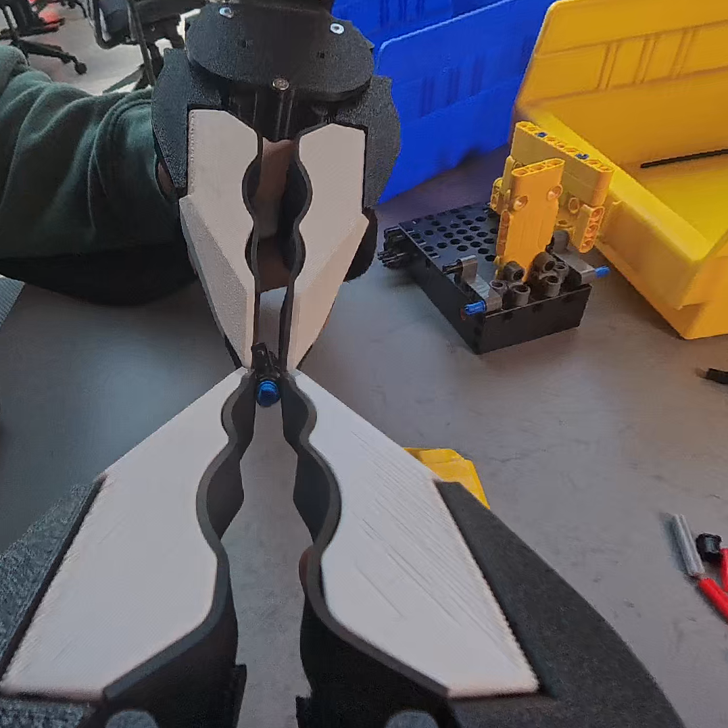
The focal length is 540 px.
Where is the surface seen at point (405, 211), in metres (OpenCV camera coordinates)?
(0.025, -0.104, 0.412)

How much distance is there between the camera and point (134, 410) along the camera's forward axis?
266mm

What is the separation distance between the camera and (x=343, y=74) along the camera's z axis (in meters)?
0.221

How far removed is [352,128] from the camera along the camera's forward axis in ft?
0.712

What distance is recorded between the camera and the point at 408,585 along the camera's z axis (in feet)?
0.245

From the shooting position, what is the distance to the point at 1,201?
331 mm

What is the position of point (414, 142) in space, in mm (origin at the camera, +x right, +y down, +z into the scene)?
(29, -148, 407)

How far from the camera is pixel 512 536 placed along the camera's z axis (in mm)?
87

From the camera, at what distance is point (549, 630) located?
7.1 centimetres

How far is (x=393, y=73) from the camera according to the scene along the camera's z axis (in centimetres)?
35.7

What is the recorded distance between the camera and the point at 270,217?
0.819 ft

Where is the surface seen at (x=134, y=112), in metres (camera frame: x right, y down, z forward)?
(-0.131, -0.139, 0.307)

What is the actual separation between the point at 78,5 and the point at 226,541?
527.5cm
